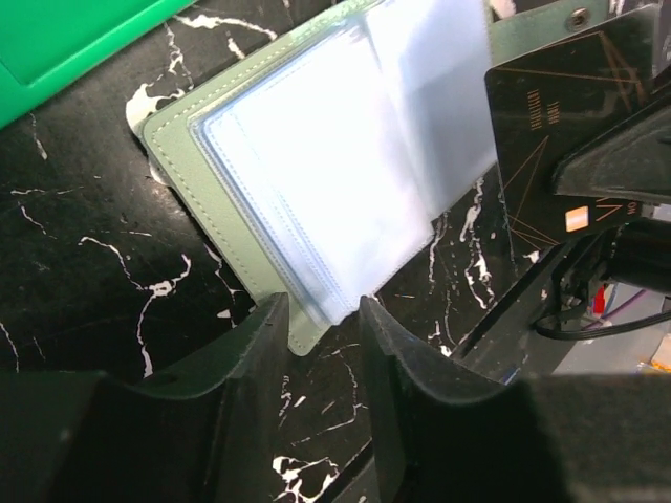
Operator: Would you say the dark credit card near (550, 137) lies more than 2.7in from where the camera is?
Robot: Yes.
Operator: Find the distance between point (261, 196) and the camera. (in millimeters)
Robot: 135mm, roughly.
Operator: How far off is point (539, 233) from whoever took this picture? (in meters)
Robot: It's about 0.173m away.
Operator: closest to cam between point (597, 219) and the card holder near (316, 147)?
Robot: That would be the card holder near (316, 147).
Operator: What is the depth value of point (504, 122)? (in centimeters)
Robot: The camera is 15.1cm from point (504, 122).
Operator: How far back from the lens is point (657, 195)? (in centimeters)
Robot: The depth is 14.8cm.
